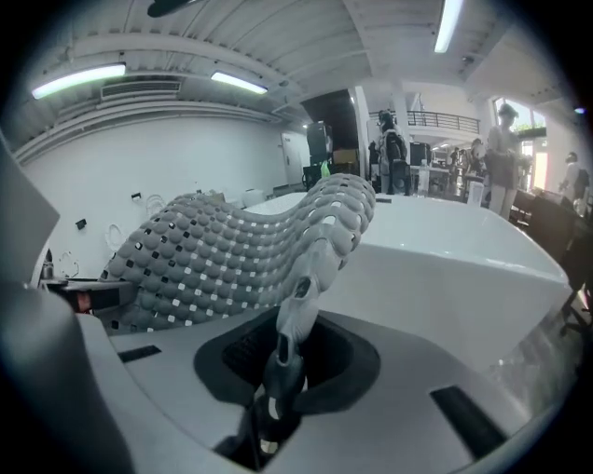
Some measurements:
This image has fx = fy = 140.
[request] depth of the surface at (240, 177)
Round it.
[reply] 345 cm from the camera.
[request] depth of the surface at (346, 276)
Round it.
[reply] 36 cm from the camera.
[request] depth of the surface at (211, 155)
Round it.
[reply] 266 cm from the camera.
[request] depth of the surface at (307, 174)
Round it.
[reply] 325 cm from the camera.
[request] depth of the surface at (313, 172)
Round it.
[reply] 317 cm from the camera.
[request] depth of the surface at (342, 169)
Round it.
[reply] 281 cm from the camera.
